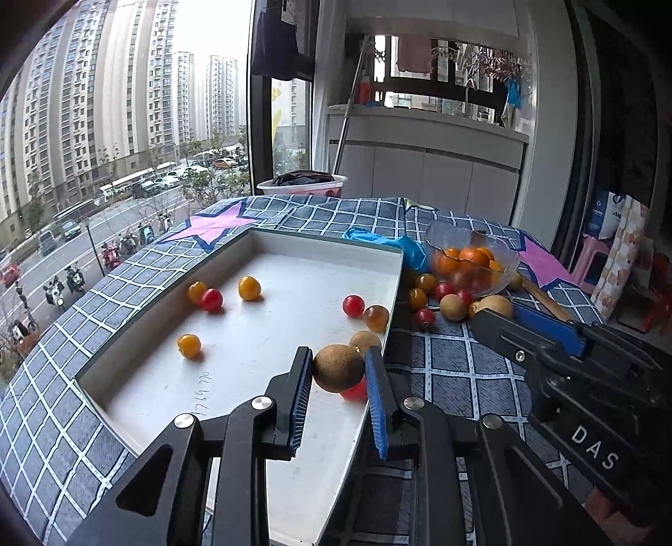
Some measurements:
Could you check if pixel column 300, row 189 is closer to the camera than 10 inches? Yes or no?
No.
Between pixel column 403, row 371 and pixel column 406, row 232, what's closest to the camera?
pixel column 403, row 371
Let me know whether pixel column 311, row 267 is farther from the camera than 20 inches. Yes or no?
No.
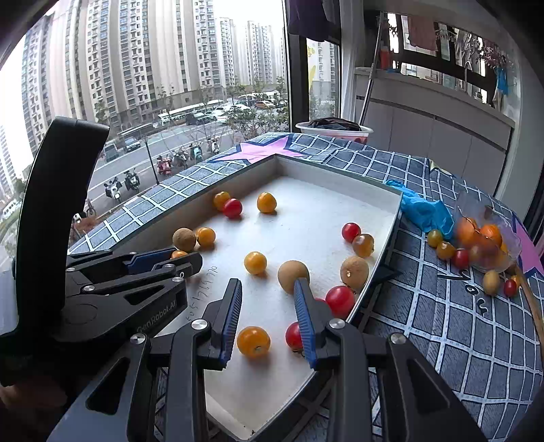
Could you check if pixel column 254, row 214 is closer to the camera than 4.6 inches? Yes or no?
No.
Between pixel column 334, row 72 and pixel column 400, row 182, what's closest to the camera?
pixel column 400, row 182
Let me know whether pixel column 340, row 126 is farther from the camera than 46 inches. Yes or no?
No.
